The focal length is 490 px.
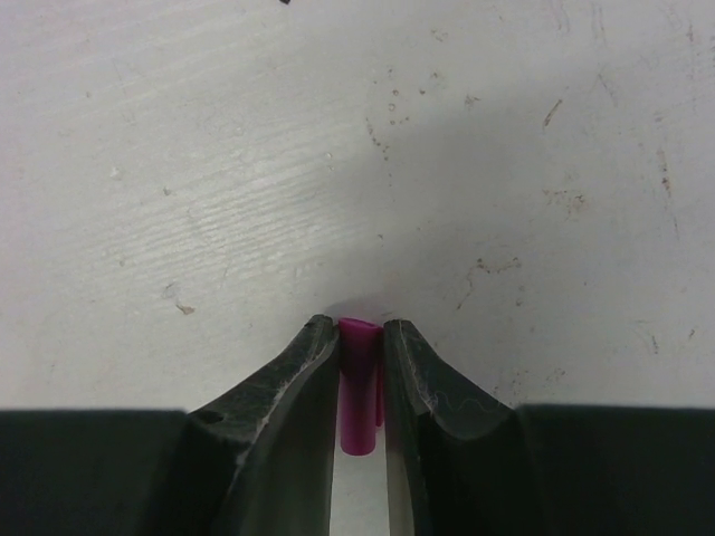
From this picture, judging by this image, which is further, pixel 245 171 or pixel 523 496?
pixel 245 171

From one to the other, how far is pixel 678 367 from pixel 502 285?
6.3cm

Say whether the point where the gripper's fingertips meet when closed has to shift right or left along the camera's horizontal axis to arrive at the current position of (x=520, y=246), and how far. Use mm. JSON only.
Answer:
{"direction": "right", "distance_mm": 49}

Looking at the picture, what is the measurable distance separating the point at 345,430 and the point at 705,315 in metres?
0.118

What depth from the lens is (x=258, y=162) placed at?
0.146m

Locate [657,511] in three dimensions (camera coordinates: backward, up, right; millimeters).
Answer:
(-29, -15, 18)

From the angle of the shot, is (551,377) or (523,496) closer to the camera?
(523,496)

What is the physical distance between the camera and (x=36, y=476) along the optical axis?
0.031 meters

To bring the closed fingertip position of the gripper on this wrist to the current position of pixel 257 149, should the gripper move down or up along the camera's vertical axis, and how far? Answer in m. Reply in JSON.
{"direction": "up", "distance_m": 0.054}

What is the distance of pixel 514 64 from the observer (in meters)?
0.140

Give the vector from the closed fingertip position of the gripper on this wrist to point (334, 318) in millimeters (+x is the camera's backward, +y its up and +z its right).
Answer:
(-2, 2, -8)

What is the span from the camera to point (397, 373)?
0.101 m

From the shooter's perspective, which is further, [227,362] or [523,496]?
[227,362]

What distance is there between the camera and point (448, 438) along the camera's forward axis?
0.129 ft

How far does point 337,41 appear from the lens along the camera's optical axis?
0.463 ft

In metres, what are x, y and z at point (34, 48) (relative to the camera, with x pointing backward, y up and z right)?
(-0.145, 0.065, -0.096)

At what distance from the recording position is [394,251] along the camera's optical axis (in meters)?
0.148

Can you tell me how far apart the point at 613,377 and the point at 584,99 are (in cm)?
8.7

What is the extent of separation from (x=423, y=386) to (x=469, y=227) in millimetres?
70

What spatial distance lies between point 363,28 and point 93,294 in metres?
0.116

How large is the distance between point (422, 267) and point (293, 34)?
0.079 meters

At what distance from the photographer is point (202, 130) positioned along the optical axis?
0.479 ft

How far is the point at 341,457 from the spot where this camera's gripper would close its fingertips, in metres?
0.045

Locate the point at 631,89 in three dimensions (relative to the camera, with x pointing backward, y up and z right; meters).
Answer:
(-0.140, 0.053, 0.081)

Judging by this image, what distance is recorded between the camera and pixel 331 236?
0.149m
